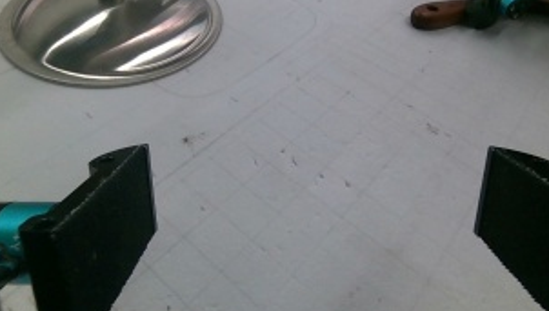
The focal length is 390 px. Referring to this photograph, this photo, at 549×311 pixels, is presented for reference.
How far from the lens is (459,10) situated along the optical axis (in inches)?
12.38

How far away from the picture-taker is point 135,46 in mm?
251

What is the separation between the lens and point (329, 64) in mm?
270

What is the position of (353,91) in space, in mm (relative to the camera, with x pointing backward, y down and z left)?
(-254, -41, -51)

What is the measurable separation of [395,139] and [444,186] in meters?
0.038

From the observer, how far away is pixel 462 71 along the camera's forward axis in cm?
28.2

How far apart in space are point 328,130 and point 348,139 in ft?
0.042

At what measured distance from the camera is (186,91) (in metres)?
0.237

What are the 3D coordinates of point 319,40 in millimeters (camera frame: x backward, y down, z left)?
(-286, -84, -33)

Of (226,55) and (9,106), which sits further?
(226,55)

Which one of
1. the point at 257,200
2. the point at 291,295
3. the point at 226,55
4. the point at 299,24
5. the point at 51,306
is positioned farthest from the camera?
the point at 299,24

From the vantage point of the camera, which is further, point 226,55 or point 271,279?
point 226,55

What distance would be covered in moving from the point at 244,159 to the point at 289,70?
0.082 meters

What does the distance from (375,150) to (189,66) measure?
12.7 centimetres

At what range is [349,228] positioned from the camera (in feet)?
0.625

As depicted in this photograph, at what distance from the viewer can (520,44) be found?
314mm

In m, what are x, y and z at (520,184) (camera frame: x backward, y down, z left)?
(-0.083, 0.006, -0.052)

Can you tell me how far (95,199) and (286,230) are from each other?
0.406ft

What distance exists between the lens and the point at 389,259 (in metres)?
0.183

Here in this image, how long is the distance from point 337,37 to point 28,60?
20.6 cm

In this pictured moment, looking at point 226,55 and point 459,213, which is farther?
point 226,55

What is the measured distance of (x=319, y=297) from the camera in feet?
0.550

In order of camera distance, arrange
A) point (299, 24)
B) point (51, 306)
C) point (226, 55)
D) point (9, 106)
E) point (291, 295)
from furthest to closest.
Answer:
point (299, 24) → point (226, 55) → point (9, 106) → point (291, 295) → point (51, 306)
